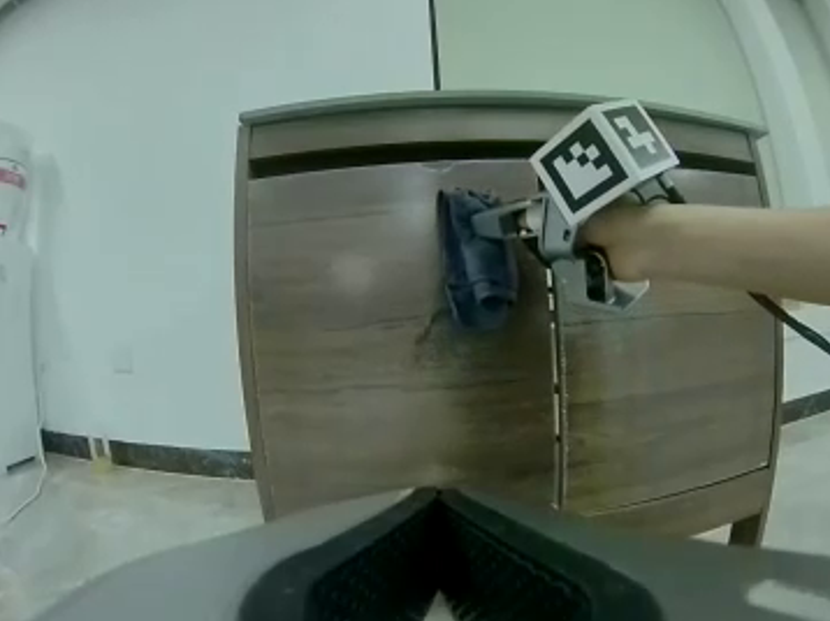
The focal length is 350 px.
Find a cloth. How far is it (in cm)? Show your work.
Location: (476, 251)
Edges: (474, 191), (484, 327)
Size in the image = √((484 - 474)² + (327 - 191)²) = 136 px
Physical size ≈ 15.0 cm
Depth = focal length · physical size / size in the image = 350 · 15.0 / 136 = 38.6 cm
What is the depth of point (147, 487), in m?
0.812
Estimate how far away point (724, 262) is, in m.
0.206
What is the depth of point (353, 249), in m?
0.393
